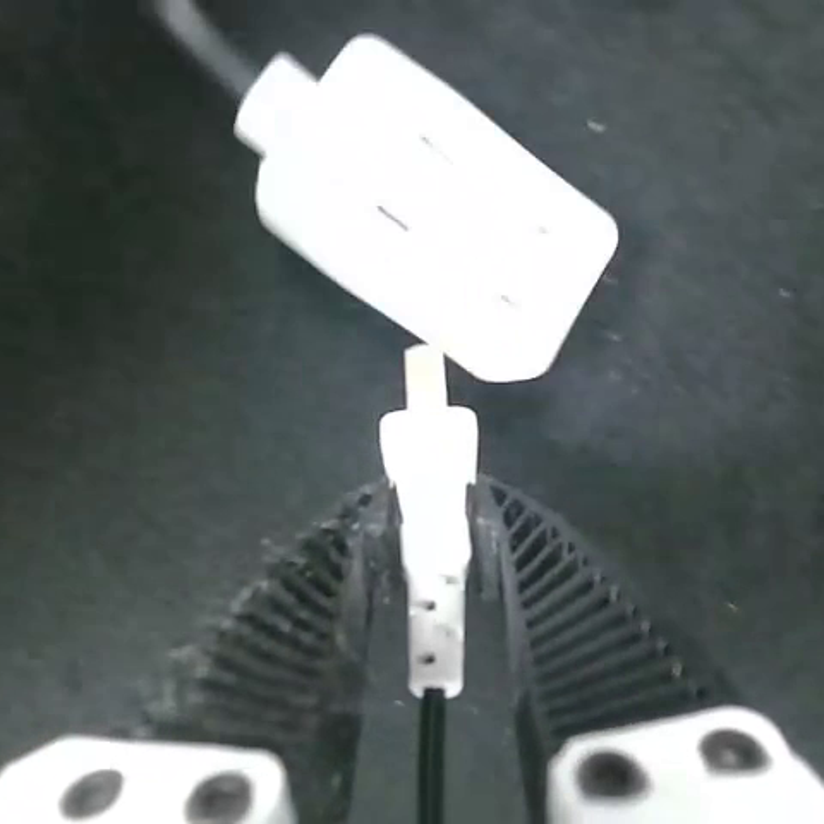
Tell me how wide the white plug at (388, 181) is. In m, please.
0.035
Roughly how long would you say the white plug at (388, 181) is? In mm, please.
62
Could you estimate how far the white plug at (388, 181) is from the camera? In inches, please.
4.8
